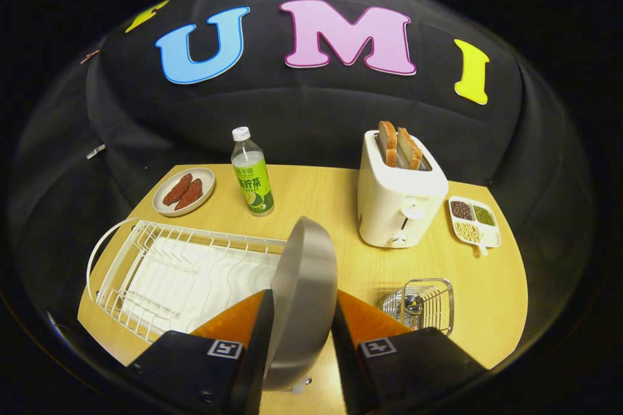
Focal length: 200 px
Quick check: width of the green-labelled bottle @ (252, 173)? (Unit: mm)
57 millimeters
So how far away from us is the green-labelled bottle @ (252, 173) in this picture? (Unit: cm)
It's about 33.6 centimeters away.
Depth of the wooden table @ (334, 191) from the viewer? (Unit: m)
About 0.479 meters.
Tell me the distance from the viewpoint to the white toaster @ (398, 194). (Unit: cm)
24.5 centimeters or so.
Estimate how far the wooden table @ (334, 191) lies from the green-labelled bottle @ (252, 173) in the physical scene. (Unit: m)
Straight line: 0.218 meters.
